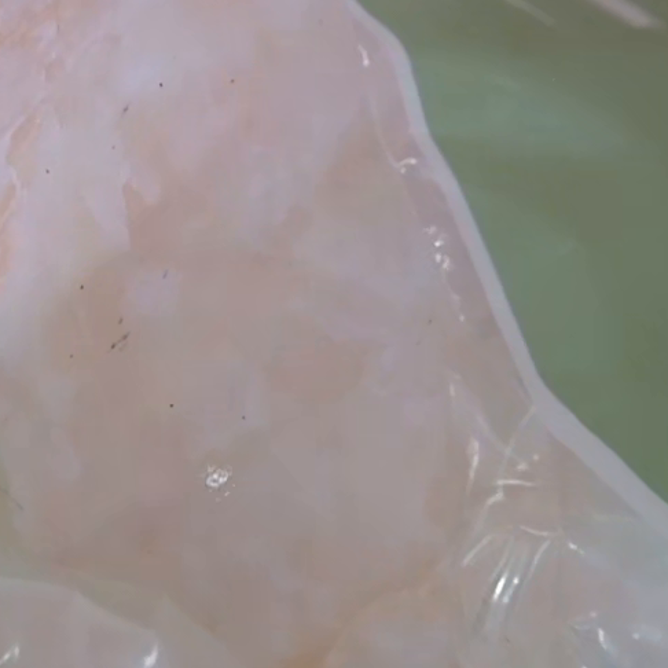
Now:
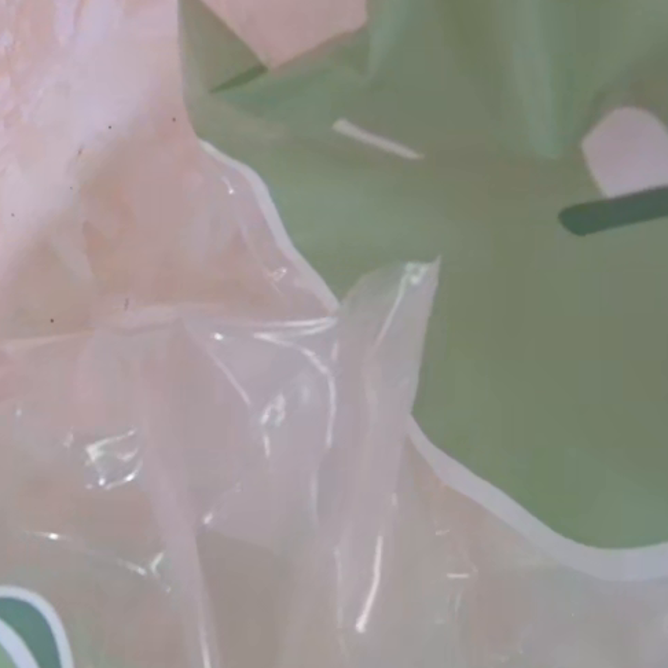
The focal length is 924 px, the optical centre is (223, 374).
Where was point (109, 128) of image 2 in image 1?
[160, 85]
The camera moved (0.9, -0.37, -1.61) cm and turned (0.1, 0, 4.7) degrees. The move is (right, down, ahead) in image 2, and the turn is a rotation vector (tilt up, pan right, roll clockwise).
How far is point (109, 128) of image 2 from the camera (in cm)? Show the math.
In image 1: (160, 85)
Lens distortion: small, but non-square pixels can throw off triangulation
Estimated depth ≈ 23.5 cm
